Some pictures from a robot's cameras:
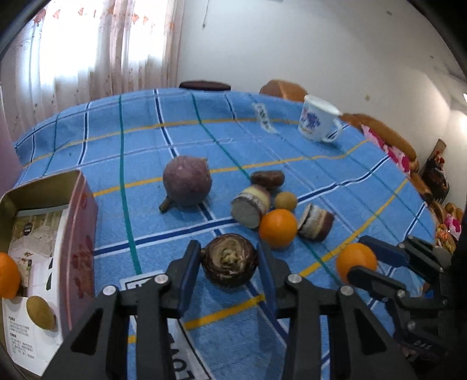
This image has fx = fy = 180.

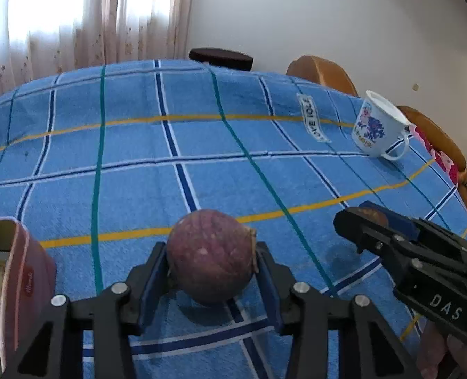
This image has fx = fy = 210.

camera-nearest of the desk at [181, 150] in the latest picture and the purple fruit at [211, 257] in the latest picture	purple fruit
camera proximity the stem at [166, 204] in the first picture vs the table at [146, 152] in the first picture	stem
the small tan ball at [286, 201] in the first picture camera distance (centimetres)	18.4
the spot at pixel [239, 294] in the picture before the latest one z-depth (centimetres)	12.3
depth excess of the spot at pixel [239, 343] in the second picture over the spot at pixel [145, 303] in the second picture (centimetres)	3.3
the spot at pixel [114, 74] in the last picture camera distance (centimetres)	22.3
